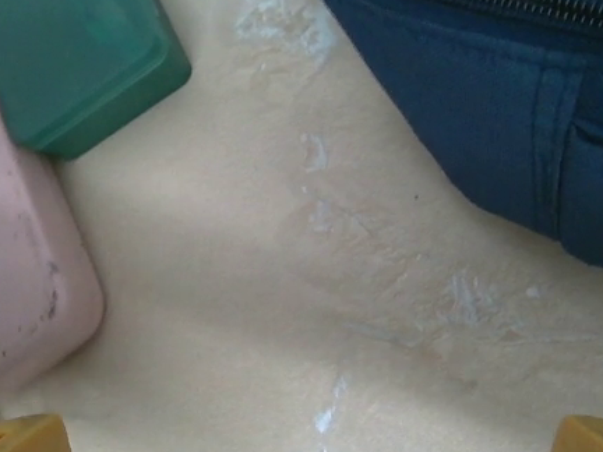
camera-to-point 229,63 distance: 0.209 m.
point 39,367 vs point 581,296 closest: Point 581,296.
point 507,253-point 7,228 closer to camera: Point 507,253.
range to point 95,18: 0.208 m.
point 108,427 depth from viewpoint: 0.194 m.
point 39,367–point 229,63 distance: 0.131 m.
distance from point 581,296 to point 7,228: 0.190 m.
